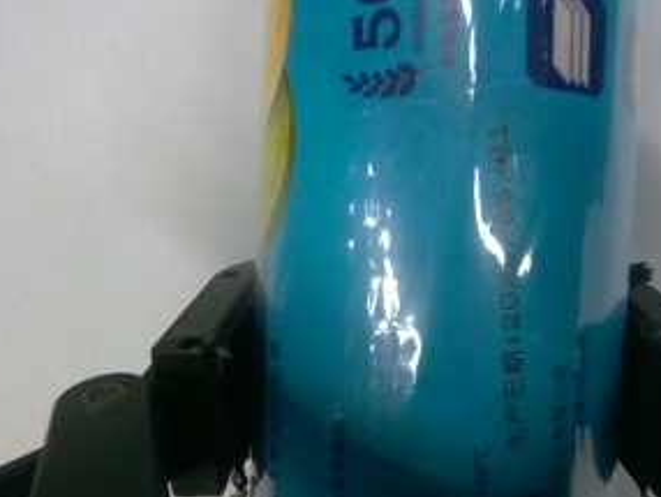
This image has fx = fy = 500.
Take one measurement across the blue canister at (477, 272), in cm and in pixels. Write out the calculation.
True span ≈ 4.5 cm
Edge pixels: (259, 269), (624, 275)
Span in the image = √((624 − 259)² + (275 − 269)²) = 365 px
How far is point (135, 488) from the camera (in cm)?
4.9
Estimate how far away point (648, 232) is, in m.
0.117
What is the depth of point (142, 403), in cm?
6.2
